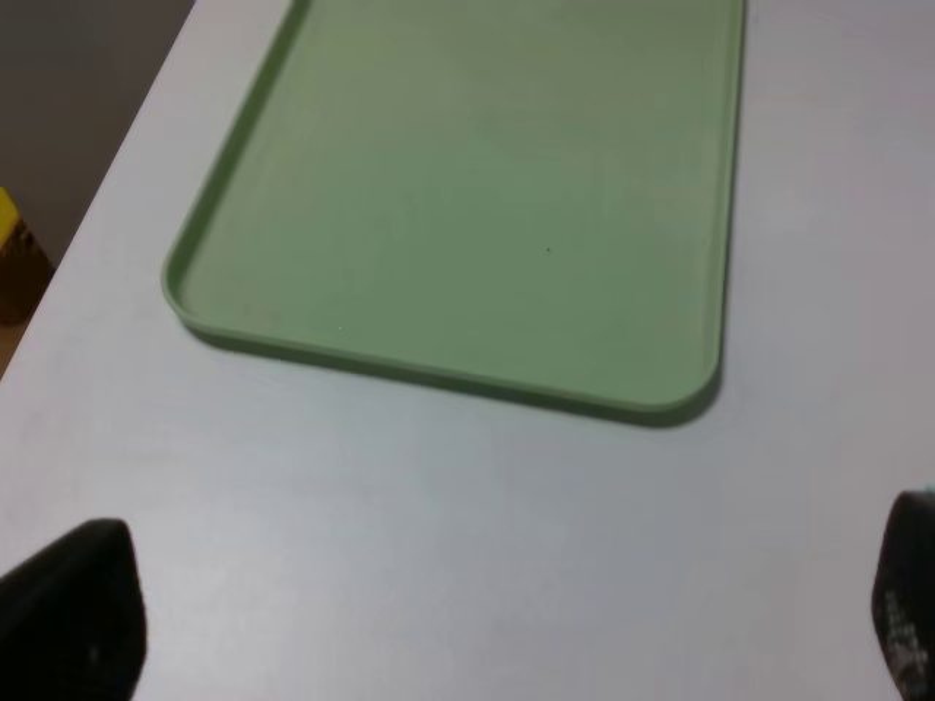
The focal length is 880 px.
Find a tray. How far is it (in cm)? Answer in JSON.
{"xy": [482, 371], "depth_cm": 38.7}
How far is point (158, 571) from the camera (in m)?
0.104
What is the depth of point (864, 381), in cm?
39.0
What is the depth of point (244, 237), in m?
0.428
